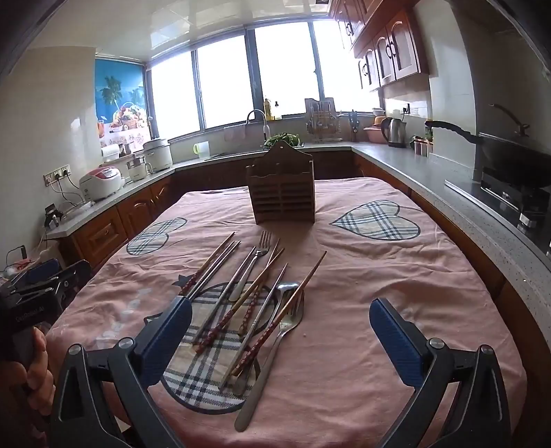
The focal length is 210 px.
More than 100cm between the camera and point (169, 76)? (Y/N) Y
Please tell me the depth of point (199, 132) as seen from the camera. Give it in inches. Its depth is about 83.9in.
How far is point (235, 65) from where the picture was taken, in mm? I'd say 1892mm.
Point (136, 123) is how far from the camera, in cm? Estimated at 196.6cm.
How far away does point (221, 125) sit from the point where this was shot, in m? It's about 2.116m away.
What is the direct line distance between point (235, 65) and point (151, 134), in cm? Straight line: 130.6cm.
